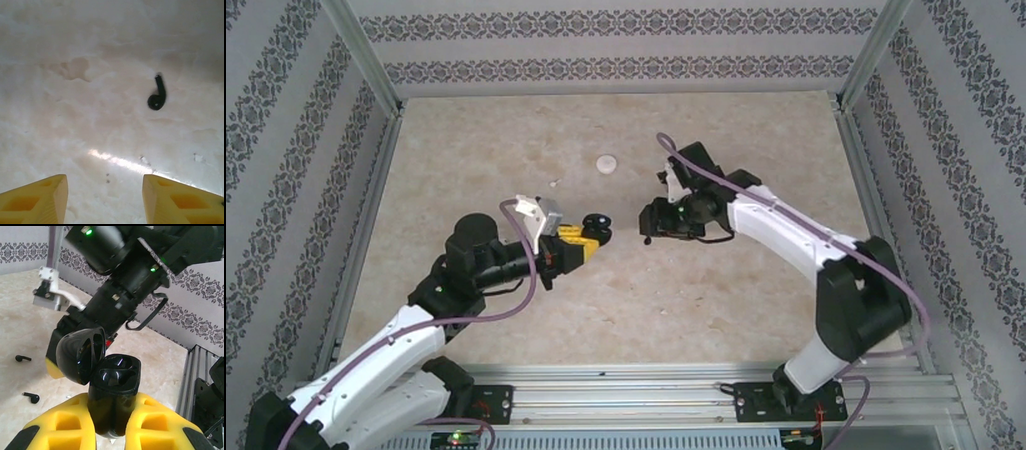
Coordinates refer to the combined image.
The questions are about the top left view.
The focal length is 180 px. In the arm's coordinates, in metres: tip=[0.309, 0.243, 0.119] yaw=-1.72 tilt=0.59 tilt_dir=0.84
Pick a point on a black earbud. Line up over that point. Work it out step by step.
Black earbud: at (157, 95)
Where the gripper would land: (155, 136)
Gap right in the image ≈ 0.002 m
Gap up in the image ≈ 0.041 m
Image right, in the arm's axes = (cos(yaw), sin(yaw)) = (cos(-1.72), sin(-1.72)) = (-0.149, -0.989)
Image up, in the arm's axes = (-sin(yaw), cos(yaw)) = (0.989, -0.149)
Move = gap right × image right + gap up × image up = 0.002 × (-0.149, -0.989) + 0.041 × (0.989, -0.149) = (0.040, -0.008) m
Target = tip + move = (0.309, 0.243) + (0.040, -0.008) = (0.349, 0.235) m
Length of the move = √(0.040² + (-0.008)²) = 0.041 m
Already lined up (within 0.02 m)? 0.041 ≥ 0.02, so no
